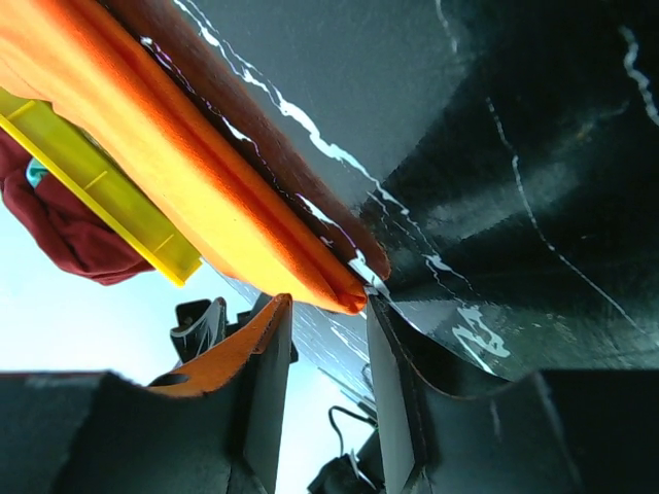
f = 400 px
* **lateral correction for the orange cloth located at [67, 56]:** 7.9 cm to the left
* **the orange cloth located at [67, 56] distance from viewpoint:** 12.2 cm
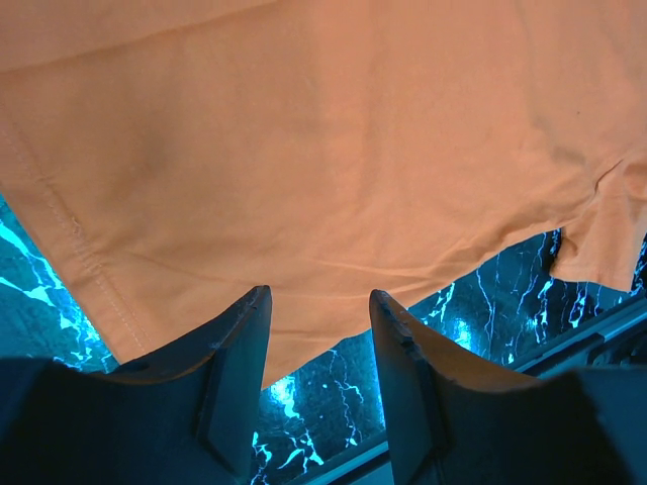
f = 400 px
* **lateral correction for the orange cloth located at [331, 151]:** 0.5 cm to the right
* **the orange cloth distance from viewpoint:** 24.0 cm
